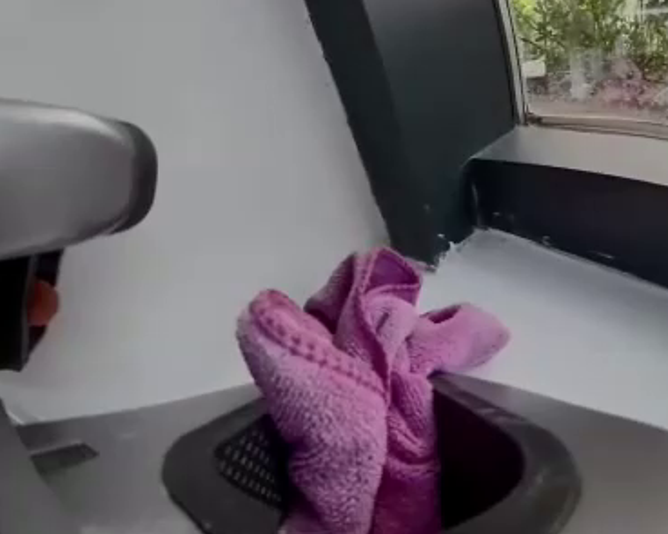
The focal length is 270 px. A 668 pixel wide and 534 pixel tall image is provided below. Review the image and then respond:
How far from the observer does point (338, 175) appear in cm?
15.4

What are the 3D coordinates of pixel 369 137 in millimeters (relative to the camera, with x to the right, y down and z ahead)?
(18, -69, 136)

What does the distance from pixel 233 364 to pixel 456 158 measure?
17.9 centimetres

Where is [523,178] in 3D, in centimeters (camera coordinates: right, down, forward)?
(10.1, -4.6, 12.0)

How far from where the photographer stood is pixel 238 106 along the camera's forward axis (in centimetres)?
11.7

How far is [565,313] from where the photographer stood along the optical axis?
102 mm

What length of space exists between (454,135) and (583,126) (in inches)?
3.97

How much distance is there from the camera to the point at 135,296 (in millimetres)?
126

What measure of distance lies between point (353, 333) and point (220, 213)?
0.092 meters

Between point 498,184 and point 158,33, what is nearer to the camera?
point 158,33

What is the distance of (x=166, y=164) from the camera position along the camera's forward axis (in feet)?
0.371

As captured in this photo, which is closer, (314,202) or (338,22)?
(338,22)

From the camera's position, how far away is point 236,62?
0.354 feet

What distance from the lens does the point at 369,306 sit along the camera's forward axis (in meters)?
0.089

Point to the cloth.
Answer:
[340, 425]

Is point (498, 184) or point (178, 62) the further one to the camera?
point (498, 184)

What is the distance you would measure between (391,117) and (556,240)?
0.375 ft

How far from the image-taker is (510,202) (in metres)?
0.136
